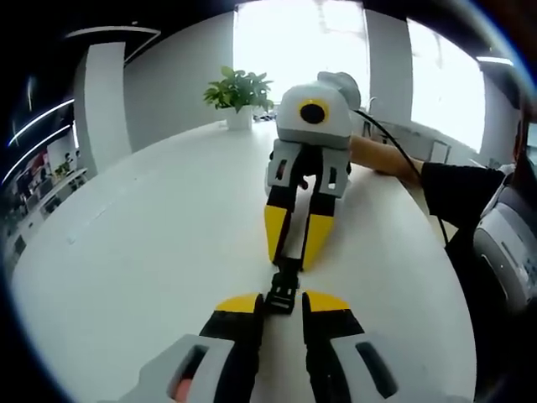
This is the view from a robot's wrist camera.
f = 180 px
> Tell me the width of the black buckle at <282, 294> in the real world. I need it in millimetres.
Looks like 19 mm.
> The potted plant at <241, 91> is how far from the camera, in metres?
The potted plant at <241, 91> sits about 0.718 m away.
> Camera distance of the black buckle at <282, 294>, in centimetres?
The camera is 12.0 cm from the black buckle at <282, 294>.
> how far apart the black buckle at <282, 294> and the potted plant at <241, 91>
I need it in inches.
Approximately 35.5 in.
